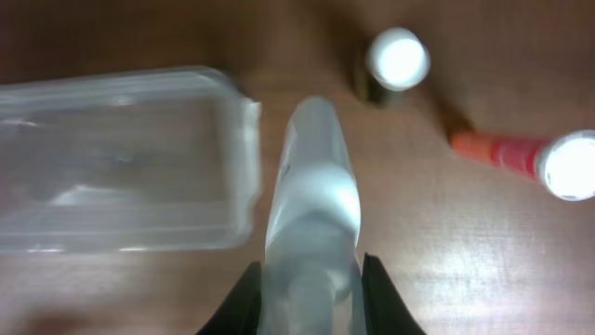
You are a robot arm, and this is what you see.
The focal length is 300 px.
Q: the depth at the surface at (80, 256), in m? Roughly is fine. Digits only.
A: 0.36
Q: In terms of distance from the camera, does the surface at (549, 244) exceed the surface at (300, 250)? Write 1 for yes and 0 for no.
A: 1
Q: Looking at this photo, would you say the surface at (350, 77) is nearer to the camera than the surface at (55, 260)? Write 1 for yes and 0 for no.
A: 1
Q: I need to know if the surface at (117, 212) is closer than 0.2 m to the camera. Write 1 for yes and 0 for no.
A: 0
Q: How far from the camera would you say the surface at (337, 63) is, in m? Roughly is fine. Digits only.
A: 0.29
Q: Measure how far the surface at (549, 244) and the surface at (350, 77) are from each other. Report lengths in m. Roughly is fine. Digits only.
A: 0.26
